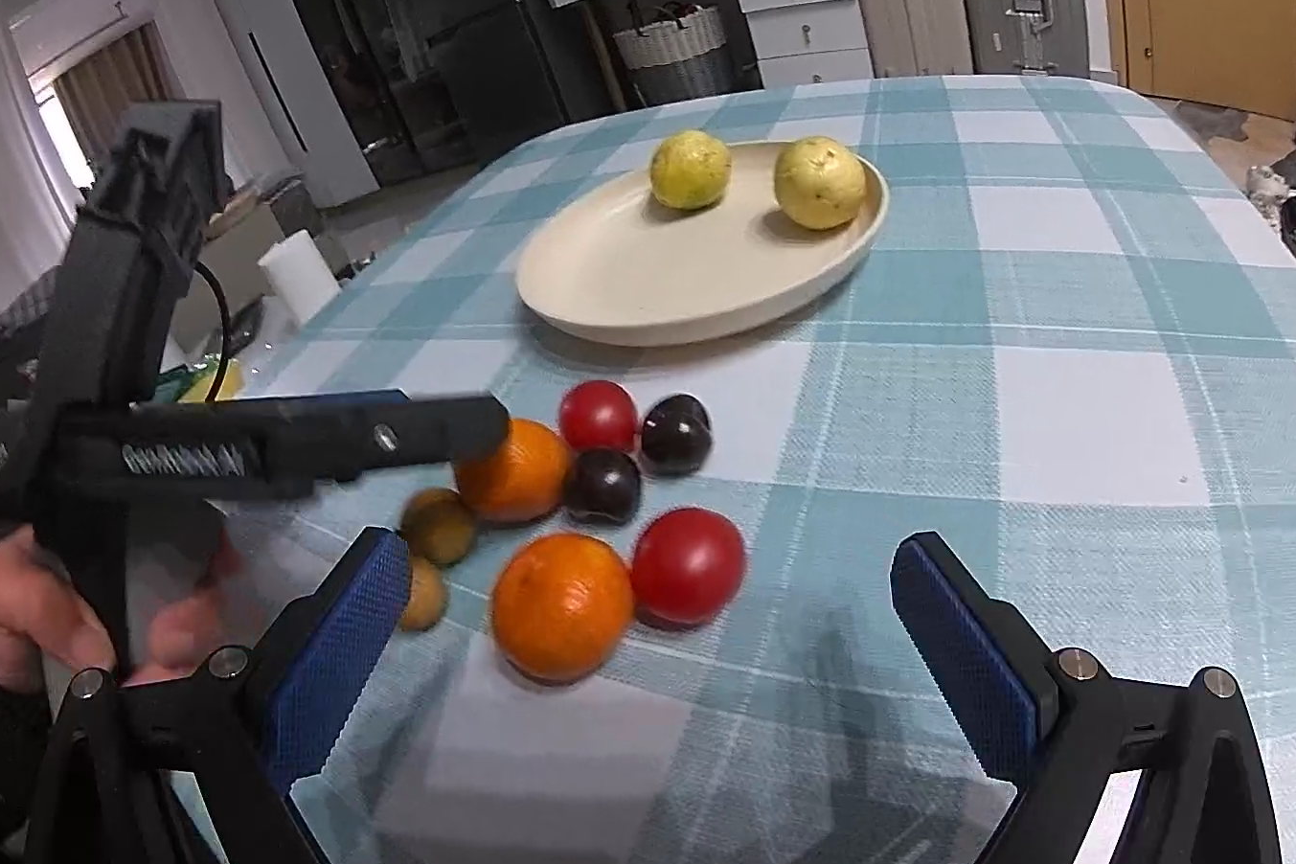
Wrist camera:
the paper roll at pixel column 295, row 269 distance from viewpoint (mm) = 589
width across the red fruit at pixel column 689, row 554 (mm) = 29
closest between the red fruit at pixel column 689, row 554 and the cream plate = red fruit
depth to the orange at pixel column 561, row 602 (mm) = 137
